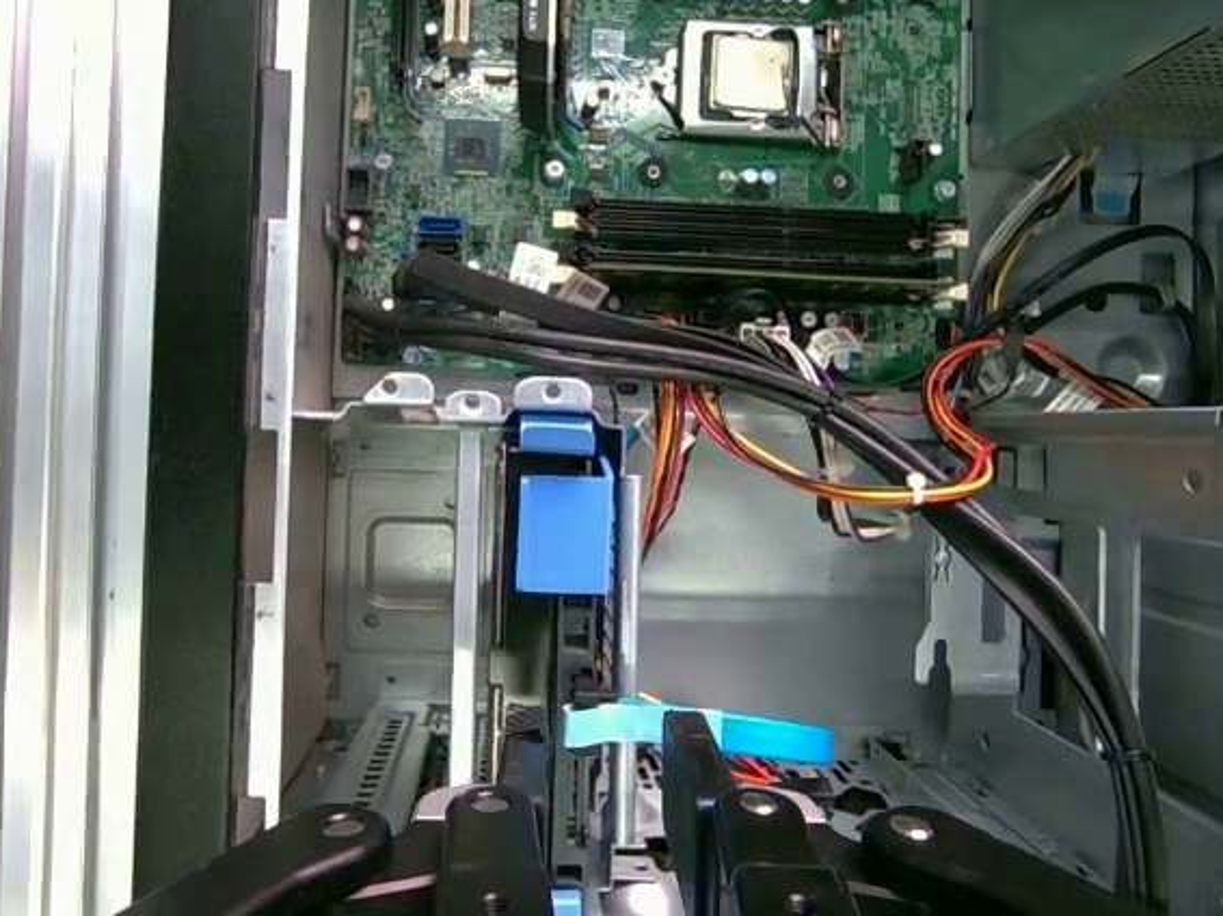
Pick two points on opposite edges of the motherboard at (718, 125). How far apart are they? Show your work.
Real size ≈ 24.5 cm
Edge pixels: (348, 119), (959, 129)
Apparent size = √((959 - 348)² + (129 - 119)²) = 611 px
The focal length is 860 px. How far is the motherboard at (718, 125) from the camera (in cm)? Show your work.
Depth = focal length · real size / apparent size = 860 · 24.5 / 611 = 34.5 cm
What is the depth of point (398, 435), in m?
0.341
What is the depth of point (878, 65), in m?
0.345
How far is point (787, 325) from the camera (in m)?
0.323
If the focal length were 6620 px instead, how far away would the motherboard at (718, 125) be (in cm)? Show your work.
Depth = focal length · real size / apparent size = 6620 · 24.5 / 611 = 265.5 cm
